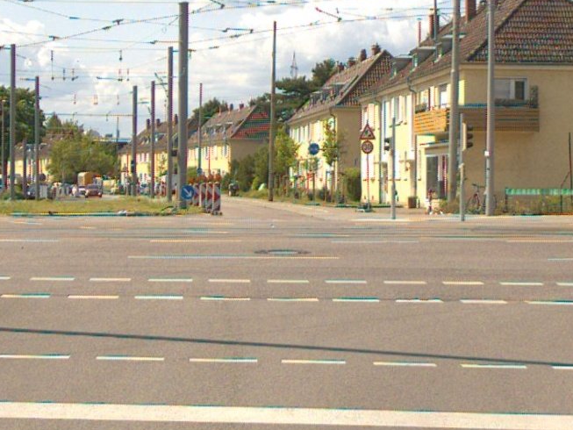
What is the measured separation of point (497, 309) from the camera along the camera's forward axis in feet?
47.5

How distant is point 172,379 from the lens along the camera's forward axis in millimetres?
9886

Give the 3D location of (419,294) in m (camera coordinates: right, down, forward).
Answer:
(1.47, 0.83, 15.68)

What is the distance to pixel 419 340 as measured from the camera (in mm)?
12208

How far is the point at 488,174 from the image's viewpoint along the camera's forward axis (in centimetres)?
5330

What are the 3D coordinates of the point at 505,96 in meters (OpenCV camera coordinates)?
(9.84, -5.07, 63.18)

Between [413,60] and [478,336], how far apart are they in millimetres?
66781

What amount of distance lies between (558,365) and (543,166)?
53.3 metres

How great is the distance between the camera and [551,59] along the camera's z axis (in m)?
63.3

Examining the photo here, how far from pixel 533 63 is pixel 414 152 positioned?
11968 mm

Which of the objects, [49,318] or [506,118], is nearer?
[49,318]

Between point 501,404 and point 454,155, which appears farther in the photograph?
point 454,155

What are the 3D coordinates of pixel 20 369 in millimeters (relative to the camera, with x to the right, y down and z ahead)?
(-1926, 1061, 10342)

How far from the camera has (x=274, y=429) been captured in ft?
26.8

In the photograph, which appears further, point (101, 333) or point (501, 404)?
point (101, 333)

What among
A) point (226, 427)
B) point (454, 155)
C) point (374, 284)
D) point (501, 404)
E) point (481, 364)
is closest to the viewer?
point (226, 427)

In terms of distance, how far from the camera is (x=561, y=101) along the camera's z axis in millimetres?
63370

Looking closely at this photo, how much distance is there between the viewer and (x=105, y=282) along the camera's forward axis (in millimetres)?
16631

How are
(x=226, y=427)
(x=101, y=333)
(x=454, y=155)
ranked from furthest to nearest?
(x=454, y=155) > (x=101, y=333) > (x=226, y=427)

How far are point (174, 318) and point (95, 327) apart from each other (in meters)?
0.95

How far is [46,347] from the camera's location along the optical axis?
37.1 feet

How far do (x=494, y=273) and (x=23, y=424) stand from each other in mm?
10751

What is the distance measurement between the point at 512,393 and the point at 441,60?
61.7 metres
